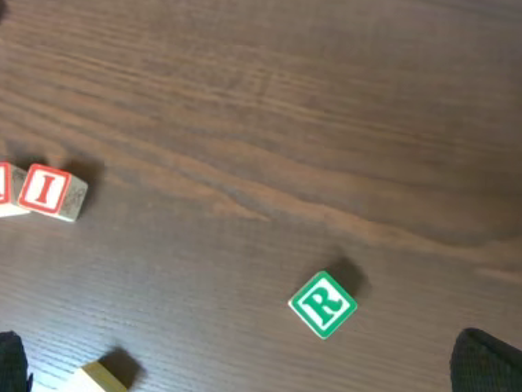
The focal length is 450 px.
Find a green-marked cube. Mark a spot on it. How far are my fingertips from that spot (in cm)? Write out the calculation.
Where the fingertips would meet: pixel (231, 366), depth ≈ 9.5 cm
Green-marked cube: pixel (323, 303), depth ≈ 26.7 cm
Forward = object depth - fingertip depth = 26.7 - 9.5 = 17.2 cm
Right of the fingertips ≈ 5.5 cm
Down from the fingertips ≈ 2.5 cm
Distance = sqrt(forward^2 + right^2 + down^2) = sqrt(17.2^2 + 5.5^2 + 2.5^2) = 18.2 cm
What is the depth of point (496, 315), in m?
0.285
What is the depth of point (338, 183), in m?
0.312
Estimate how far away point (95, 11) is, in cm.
35.6
